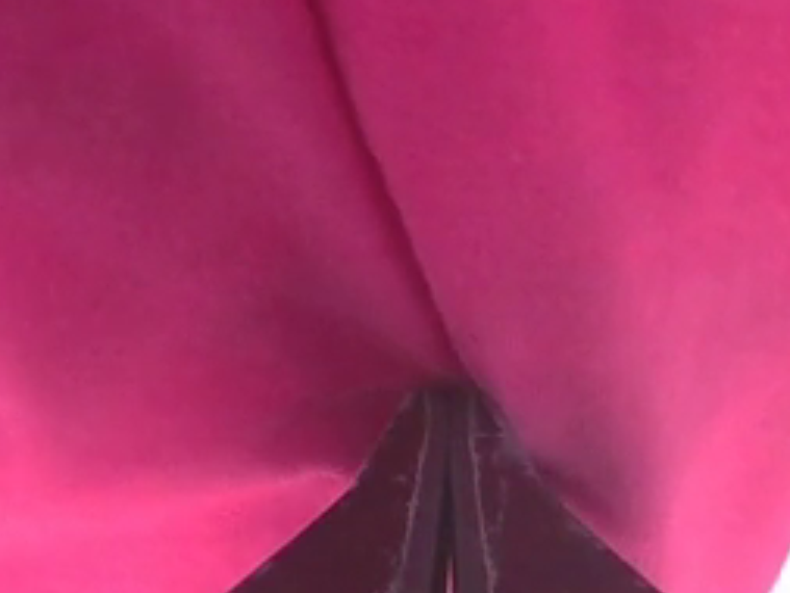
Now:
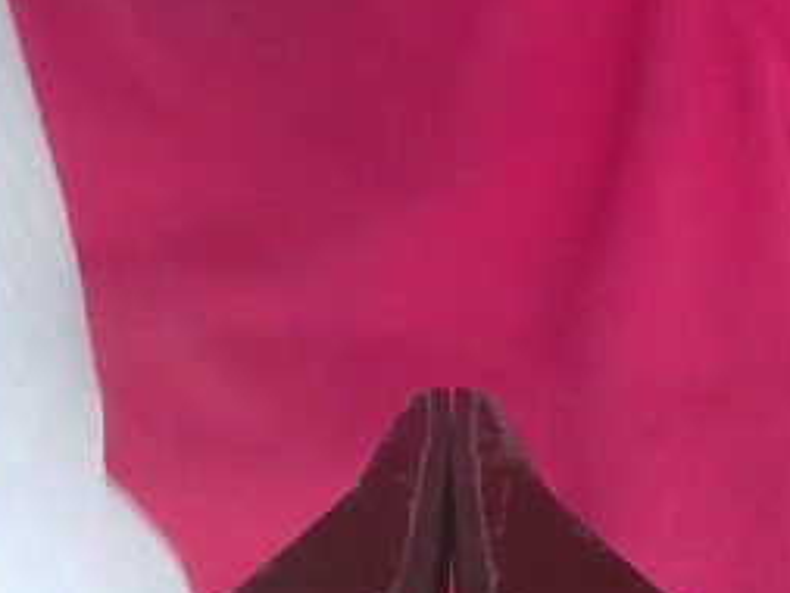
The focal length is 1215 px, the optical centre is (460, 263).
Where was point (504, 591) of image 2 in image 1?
on the gripper
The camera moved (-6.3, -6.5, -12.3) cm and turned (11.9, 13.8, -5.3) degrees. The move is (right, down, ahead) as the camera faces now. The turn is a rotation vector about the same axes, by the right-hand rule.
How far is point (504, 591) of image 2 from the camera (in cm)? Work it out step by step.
Match in image 1: it moves with the camera, so can't triangulate
Depth ≈ 8.6 cm
